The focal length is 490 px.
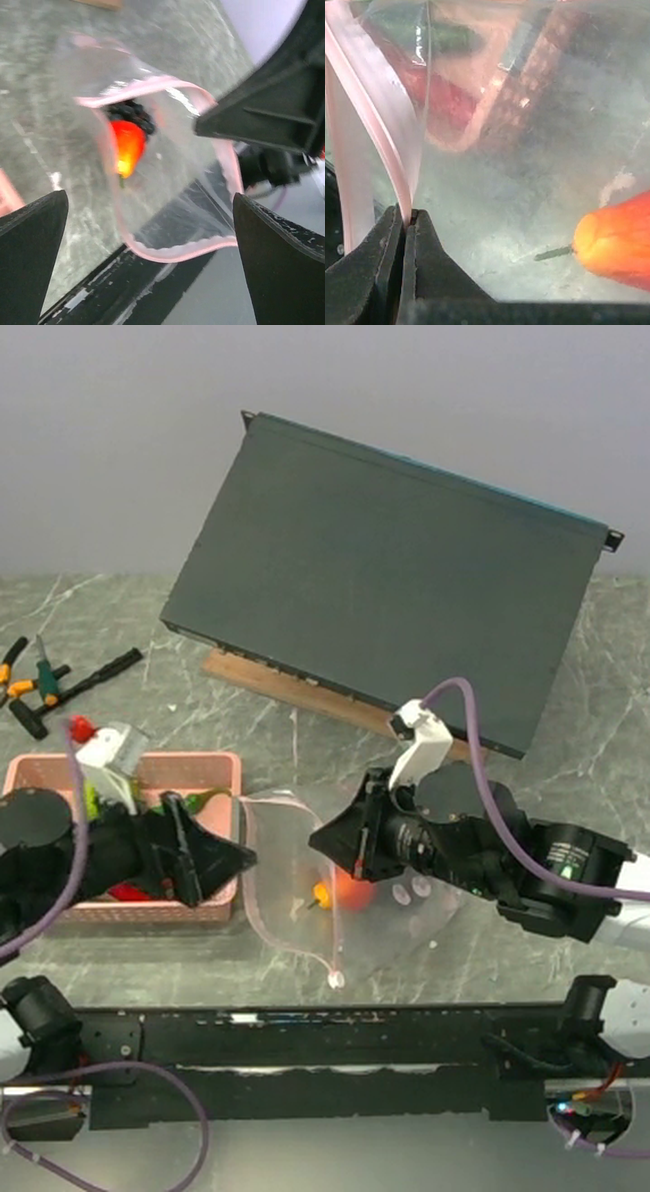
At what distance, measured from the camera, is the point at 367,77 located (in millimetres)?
141

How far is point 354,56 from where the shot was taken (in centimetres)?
14.7

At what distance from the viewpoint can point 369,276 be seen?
88 millimetres

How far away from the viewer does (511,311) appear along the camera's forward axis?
3.4 cm

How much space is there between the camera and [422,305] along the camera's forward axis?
0.034 meters

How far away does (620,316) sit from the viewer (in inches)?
1.34
